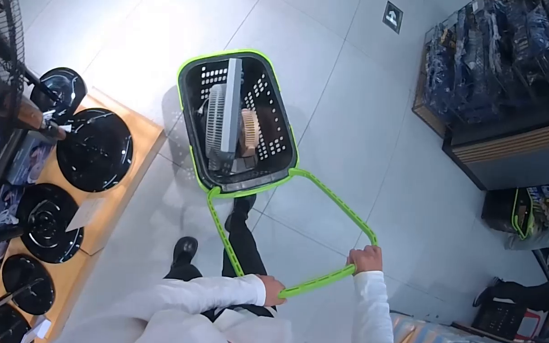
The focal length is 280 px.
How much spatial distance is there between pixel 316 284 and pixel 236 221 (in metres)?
0.757

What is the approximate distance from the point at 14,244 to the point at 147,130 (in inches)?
33.74

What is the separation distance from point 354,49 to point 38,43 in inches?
77.21

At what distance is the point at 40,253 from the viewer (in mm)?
978

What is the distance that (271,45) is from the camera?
4.769 feet

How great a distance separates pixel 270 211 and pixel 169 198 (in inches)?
19.53

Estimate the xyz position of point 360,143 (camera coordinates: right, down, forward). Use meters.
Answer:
(0.501, -0.150, 1.552)

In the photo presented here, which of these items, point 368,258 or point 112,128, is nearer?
point 368,258

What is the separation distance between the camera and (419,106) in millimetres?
1725

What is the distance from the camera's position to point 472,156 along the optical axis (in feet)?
5.604

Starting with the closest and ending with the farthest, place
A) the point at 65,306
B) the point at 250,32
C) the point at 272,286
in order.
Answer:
the point at 272,286, the point at 65,306, the point at 250,32

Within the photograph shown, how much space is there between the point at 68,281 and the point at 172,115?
3.152 ft

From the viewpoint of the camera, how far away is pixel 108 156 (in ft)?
3.462

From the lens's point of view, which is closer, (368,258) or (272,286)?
(272,286)

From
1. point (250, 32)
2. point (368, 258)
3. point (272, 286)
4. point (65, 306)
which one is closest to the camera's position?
point (272, 286)

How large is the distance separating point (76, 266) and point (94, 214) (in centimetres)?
27.7

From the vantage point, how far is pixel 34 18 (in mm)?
995

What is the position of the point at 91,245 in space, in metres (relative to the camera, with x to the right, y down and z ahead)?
(-0.764, 0.345, 0.980)

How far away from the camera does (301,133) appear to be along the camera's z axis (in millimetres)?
1459

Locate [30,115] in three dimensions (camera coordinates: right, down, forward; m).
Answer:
(-0.526, -0.110, 0.424)

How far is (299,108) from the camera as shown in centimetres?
146.8

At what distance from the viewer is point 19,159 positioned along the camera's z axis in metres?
0.722
